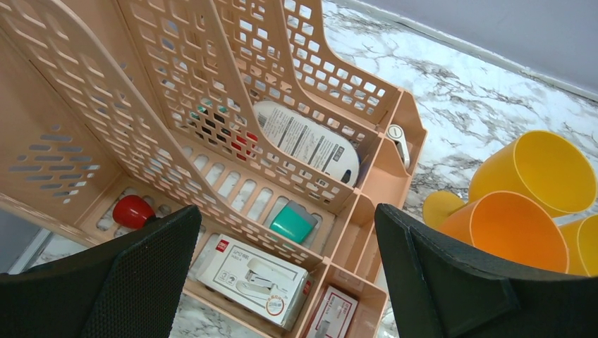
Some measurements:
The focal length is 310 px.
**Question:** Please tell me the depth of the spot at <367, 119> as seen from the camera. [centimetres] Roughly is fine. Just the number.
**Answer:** 46

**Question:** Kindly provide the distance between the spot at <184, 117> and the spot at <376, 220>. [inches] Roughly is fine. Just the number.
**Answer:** 11

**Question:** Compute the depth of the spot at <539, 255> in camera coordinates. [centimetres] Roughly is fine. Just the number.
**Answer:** 26

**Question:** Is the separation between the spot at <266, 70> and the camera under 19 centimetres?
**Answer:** no

